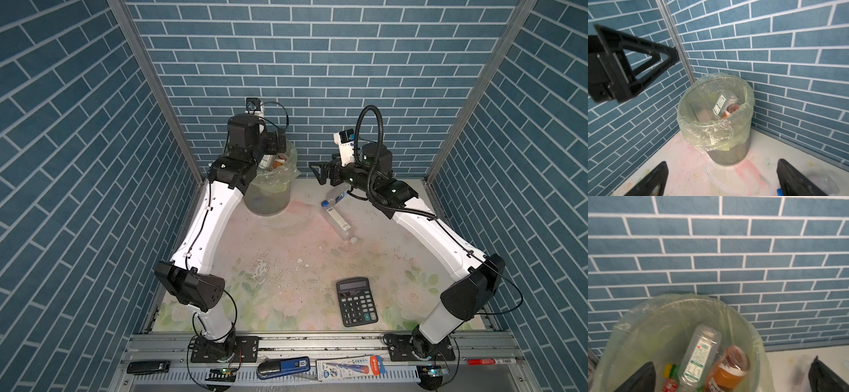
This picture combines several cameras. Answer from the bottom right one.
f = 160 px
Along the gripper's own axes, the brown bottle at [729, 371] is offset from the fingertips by 0.1 centimeters to the left, 18.7 centimeters down and 12.4 centimeters forward.
